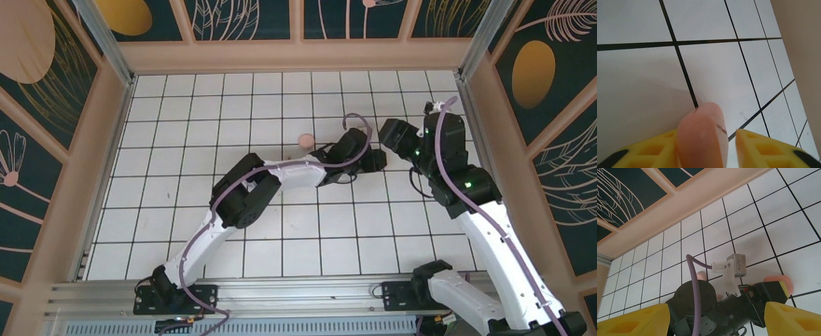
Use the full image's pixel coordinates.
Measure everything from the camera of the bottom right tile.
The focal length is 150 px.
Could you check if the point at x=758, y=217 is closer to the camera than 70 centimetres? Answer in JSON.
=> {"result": true}
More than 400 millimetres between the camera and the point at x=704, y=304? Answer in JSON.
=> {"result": false}
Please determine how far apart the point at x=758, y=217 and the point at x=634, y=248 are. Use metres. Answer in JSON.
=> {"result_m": 0.624}
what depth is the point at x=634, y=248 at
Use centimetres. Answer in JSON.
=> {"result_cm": 77.6}
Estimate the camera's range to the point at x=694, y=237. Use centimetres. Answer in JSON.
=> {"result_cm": 55.8}
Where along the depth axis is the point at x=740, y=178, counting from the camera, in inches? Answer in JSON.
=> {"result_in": 21.1}
